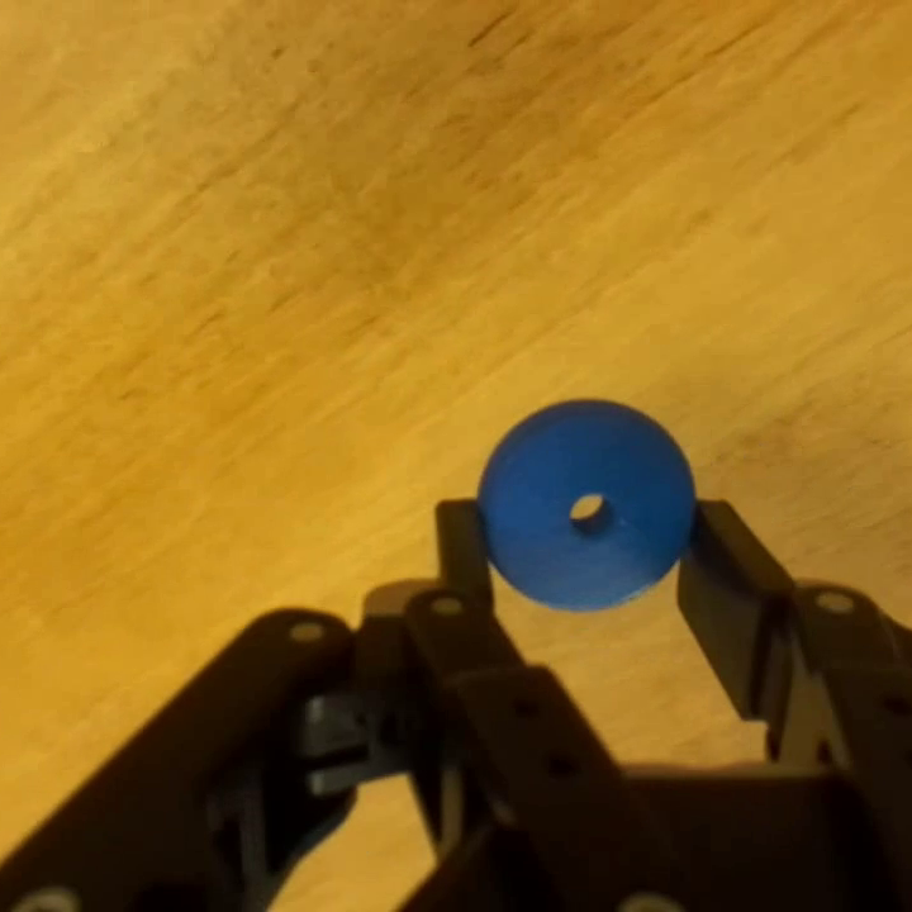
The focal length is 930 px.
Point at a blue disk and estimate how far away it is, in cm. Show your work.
Location: (587, 447)
Edges: (565, 402), (611, 606)
Apparent span = √((611 − 565)² + (606 − 402)²) = 209 px
Physical span ≈ 3.7 cm
Depth = focal length × physical span / apparent span = 930 × 3.7 / 209 = 16.5 cm
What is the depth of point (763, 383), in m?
0.23
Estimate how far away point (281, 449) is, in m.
0.24
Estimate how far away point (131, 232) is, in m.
0.22
